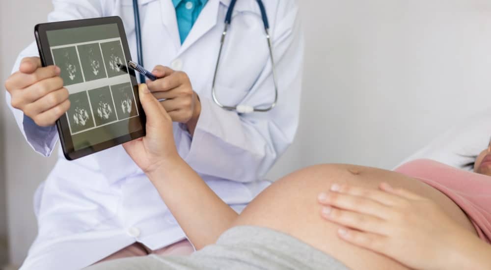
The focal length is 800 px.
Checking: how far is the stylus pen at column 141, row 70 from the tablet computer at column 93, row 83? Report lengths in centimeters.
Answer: 8.3 cm
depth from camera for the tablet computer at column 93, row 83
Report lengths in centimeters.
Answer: 116.9 cm
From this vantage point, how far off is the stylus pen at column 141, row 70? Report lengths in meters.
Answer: 1.217 m
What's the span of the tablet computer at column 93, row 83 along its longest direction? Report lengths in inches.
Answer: 7.5 in
